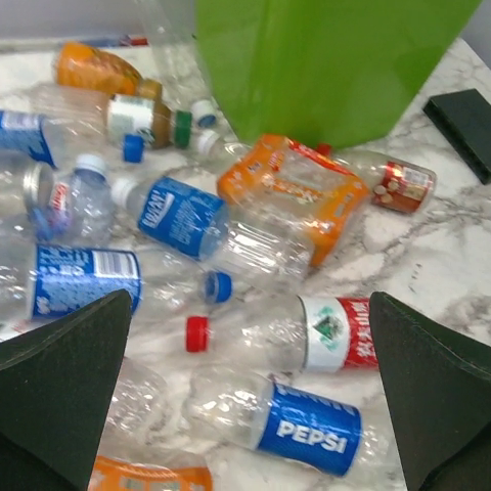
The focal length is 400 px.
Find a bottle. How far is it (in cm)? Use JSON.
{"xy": [176, 214], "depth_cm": 37.5}
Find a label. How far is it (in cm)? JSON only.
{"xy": [315, 430], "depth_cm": 30.6}
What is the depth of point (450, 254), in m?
0.492
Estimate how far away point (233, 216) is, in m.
0.413
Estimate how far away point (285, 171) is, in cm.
45.3
